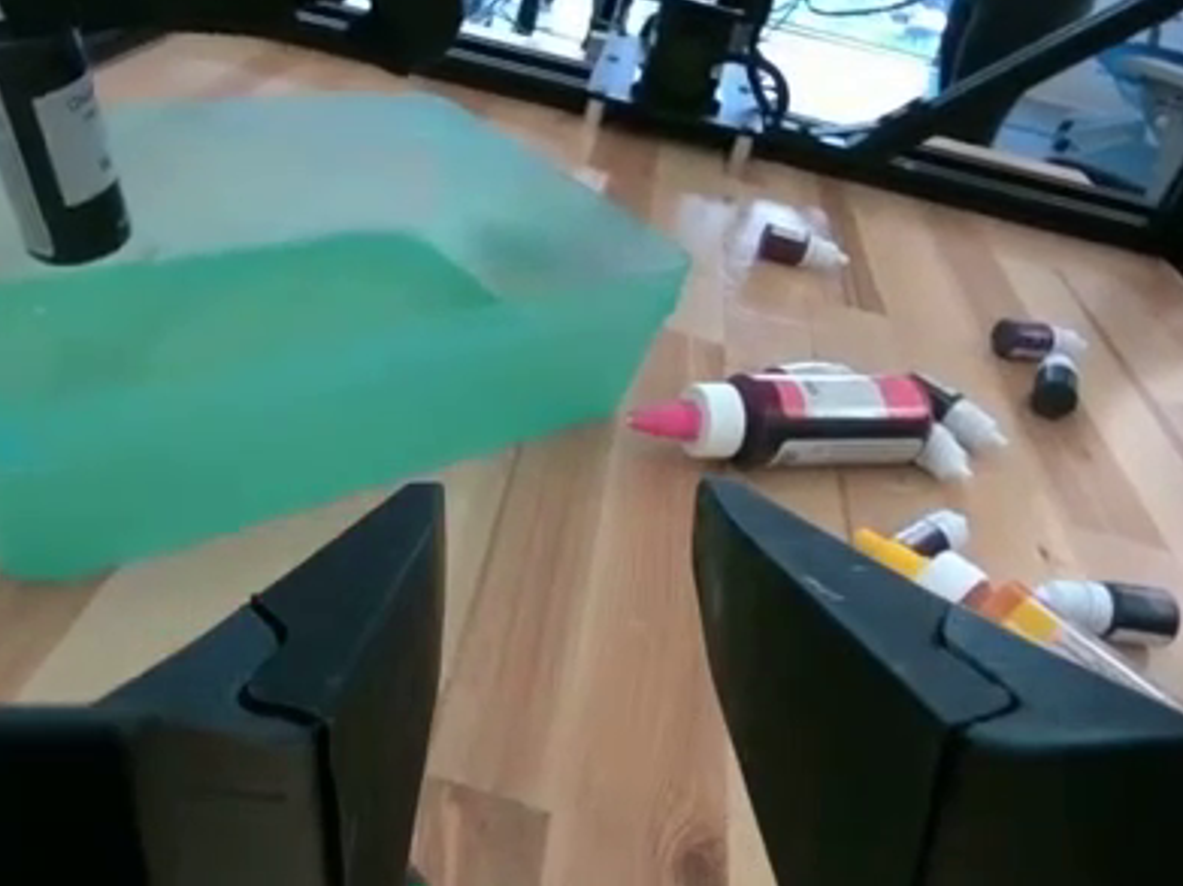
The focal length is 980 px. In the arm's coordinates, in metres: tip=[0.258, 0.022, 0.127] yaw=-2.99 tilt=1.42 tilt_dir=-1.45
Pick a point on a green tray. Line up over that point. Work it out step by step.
Green tray: pixel (267, 370)
Where the gripper would land: below the image
Offset right in the image ~ -0.057 m
Offset up in the image ~ 0.147 m
Image right, in the arm's axes = (cos(yaw), sin(yaw)) = (cos(-2.99), sin(-2.99)) = (-0.989, -0.151)
Image up, in the arm's axes = (-sin(yaw), cos(yaw)) = (0.151, -0.989)
Move = offset right * image right + offset up * image up = -0.057 * (-0.989, -0.151) + 0.147 * (0.151, -0.989) = (0.079, -0.137) m
New position = tip + move = (0.258, 0.022) + (0.079, -0.137) = (0.337, -0.115) m
Distance to move = sqrt(0.079**2 + (-0.137)**2) = 0.158 m
Lined up before moving (within 0.02 m)? 0.158 >= 0.02, so no
